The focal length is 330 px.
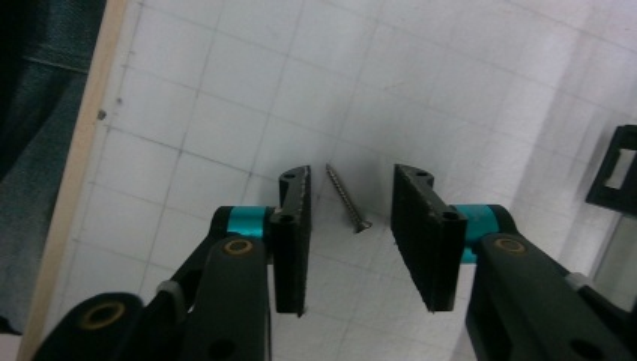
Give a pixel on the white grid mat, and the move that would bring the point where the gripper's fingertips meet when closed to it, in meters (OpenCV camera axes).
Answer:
(452, 91), offset (0.036, -0.036, -0.005)

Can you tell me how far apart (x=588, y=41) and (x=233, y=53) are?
0.384ft

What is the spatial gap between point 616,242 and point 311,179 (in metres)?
0.11

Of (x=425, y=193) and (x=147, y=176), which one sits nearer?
(x=425, y=193)

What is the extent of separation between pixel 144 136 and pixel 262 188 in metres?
0.04

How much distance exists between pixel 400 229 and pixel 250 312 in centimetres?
5.2

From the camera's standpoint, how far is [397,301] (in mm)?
114

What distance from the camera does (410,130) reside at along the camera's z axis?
108mm

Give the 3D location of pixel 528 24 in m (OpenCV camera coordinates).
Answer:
(0.069, -0.051, 0.107)

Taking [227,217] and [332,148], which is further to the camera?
[332,148]

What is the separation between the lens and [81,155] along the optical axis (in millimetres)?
107

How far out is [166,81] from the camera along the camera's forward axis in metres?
0.10

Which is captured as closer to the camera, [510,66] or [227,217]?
[227,217]

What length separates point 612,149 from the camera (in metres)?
0.10

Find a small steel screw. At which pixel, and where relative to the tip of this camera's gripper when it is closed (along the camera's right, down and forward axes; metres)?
(346,200), offset (0.000, 0.000, -0.004)

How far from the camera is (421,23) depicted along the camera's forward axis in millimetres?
105

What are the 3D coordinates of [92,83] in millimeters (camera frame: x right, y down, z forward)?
(-74, -31, 106)

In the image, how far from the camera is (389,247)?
112 millimetres

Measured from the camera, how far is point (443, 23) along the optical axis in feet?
0.34
